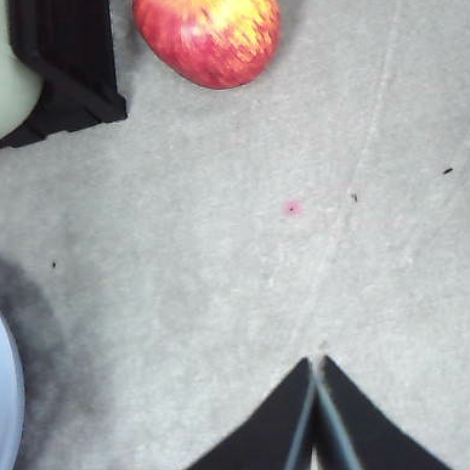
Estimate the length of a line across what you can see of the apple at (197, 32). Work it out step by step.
Physical size ≈ 7.4 cm
Opposite edges: (140, 32), (279, 32)
Size in pixels = 279 − 140 = 139 px
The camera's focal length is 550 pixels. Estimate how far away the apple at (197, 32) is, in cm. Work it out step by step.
Depth = focal length × physical size / size in pixels = 550 × 7.4 / 139 = 29.3 cm
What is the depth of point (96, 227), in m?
0.348
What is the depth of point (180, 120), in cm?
34.5
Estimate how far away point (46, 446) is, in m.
0.335
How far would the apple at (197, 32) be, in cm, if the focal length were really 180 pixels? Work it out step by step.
Depth = focal length × physical size / size in pixels = 180 × 7.4 / 139 = 9.6 cm
